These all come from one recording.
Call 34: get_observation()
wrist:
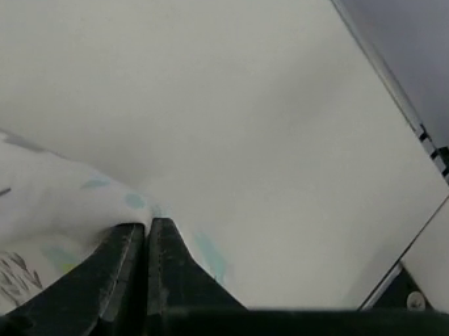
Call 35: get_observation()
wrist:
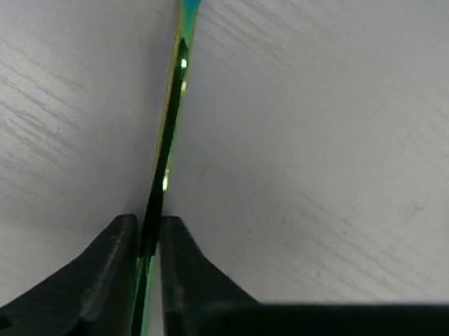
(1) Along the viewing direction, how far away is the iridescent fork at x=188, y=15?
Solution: Around 5.0 inches.
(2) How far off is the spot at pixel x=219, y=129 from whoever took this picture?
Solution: Around 5.5 inches.
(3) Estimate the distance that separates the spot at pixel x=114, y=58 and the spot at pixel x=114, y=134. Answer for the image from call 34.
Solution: Around 3.0 inches.
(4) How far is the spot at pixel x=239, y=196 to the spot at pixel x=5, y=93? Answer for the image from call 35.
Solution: Around 2.8 inches.
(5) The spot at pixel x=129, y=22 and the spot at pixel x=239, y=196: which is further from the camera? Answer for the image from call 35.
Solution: The spot at pixel x=239, y=196.
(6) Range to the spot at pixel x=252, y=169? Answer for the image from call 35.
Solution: Around 5.8 inches.
